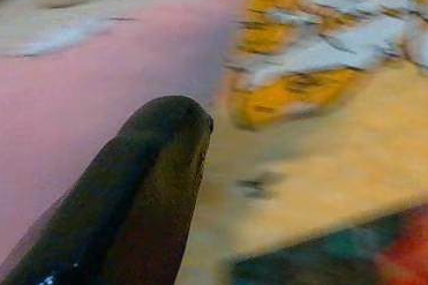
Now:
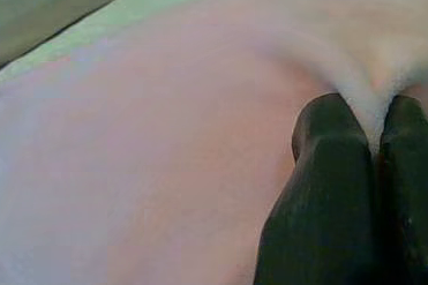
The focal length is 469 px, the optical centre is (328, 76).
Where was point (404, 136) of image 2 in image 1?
on the gripper
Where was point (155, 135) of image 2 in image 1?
out of view
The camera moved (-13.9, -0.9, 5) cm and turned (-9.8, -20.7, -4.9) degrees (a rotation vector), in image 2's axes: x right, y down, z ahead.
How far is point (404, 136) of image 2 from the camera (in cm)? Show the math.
In image 1: it moves with the camera, so can't triangulate
Depth ~ 7.7 cm
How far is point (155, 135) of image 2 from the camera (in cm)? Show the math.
In image 1: out of view, so can't triangulate
Depth ~ 12.1 cm
